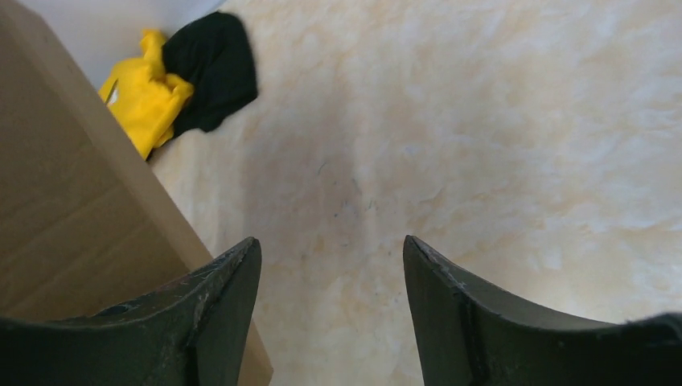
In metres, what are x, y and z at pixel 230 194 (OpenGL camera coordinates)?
(-0.158, 0.002, -0.495)

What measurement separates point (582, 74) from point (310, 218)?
0.282 metres

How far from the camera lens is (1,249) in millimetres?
109

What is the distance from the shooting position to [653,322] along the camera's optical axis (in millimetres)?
36

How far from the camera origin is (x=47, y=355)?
0.043 m

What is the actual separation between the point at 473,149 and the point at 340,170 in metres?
0.142

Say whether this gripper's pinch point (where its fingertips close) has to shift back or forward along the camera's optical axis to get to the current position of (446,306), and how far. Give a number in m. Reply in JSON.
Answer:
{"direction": "back", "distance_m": 0.057}

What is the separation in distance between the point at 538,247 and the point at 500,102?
0.121 metres

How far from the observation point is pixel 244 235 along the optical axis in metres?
0.463

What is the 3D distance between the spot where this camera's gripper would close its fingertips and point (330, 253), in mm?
229

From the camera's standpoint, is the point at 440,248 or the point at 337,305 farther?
the point at 337,305

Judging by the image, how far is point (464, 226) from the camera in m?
0.293

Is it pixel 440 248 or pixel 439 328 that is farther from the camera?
pixel 440 248

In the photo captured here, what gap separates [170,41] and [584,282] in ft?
2.242

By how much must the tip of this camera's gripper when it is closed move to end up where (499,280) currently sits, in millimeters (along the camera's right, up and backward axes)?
(128, -46, -121)

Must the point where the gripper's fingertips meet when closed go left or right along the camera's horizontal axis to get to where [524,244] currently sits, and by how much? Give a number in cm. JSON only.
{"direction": "right", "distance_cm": 14.4}

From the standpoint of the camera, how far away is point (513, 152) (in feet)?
0.911

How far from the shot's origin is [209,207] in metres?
0.521

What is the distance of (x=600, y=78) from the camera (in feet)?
0.819

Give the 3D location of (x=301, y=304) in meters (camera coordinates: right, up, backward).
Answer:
(-0.045, -0.122, -0.387)

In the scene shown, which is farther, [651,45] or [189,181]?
[189,181]

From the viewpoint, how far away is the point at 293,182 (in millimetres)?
422

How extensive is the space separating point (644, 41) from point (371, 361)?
1.086 ft

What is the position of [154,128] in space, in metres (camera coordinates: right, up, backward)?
(-0.309, 0.111, -0.572)

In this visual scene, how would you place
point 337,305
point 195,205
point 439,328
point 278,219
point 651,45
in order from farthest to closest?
point 195,205, point 278,219, point 337,305, point 651,45, point 439,328

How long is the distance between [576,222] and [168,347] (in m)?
0.270

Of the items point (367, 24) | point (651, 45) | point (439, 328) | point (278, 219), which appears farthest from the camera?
point (278, 219)
